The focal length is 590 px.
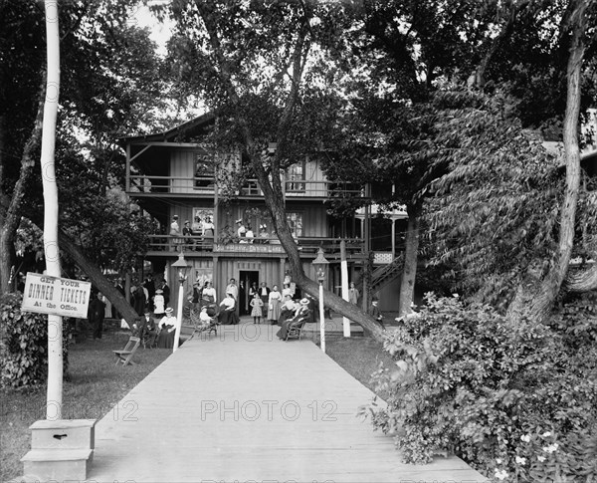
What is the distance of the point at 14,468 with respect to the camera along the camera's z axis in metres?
5.23

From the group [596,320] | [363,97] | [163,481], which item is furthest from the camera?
[363,97]

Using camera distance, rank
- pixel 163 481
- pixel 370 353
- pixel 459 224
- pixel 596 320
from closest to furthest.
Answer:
1. pixel 163 481
2. pixel 596 320
3. pixel 459 224
4. pixel 370 353

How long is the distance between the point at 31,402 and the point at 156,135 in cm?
1879

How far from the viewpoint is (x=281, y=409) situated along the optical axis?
7.45m

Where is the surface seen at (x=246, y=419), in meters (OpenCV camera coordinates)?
(-0.61, 2.09, 6.94)

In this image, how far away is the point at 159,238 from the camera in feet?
89.5

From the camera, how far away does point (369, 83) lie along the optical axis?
791 inches

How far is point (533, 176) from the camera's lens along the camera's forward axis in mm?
8812

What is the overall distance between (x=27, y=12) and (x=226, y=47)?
4.99 metres

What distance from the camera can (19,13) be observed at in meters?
14.5

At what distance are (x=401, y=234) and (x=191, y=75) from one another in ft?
78.6

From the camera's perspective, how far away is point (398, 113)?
18.8 metres

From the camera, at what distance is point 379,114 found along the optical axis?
1992 cm

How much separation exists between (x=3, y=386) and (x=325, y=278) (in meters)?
20.4

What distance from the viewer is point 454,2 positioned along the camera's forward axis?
1686 cm

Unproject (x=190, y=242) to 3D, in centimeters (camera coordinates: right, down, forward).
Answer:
(-485, 4, 2653)

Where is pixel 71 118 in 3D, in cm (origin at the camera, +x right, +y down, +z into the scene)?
(-922, -500, 2392)

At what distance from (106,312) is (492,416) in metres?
25.3

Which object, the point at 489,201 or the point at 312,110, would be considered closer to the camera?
the point at 489,201

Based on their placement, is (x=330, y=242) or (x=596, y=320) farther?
(x=330, y=242)

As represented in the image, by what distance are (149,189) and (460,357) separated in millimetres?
25722

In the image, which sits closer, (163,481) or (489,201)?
(163,481)
